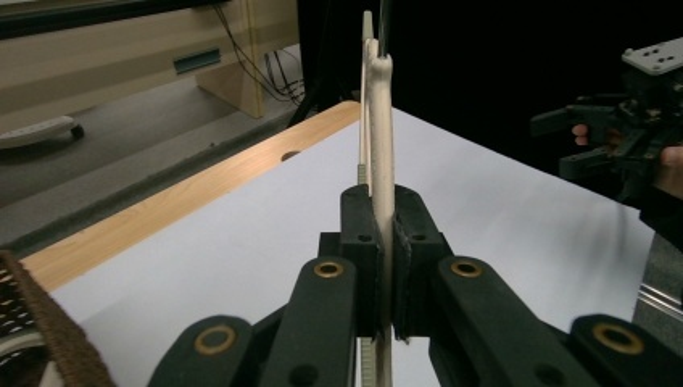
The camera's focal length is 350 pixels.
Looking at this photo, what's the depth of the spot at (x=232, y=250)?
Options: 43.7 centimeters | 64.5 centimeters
43.7 centimeters
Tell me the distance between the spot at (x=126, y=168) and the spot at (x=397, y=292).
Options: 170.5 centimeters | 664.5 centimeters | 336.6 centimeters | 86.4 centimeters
170.5 centimeters
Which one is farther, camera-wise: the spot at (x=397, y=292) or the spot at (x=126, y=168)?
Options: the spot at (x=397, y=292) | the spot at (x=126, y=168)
the spot at (x=126, y=168)
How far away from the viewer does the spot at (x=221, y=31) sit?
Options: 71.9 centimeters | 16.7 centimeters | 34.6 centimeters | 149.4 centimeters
149.4 centimeters
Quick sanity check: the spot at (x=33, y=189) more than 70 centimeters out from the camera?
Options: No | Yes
Yes
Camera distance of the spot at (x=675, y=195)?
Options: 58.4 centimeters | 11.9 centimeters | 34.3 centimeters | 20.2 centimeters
34.3 centimeters
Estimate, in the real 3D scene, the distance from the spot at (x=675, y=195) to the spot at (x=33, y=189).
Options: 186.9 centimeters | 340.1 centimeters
186.9 centimeters
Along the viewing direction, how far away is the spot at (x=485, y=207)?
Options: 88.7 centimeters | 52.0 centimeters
52.0 centimeters
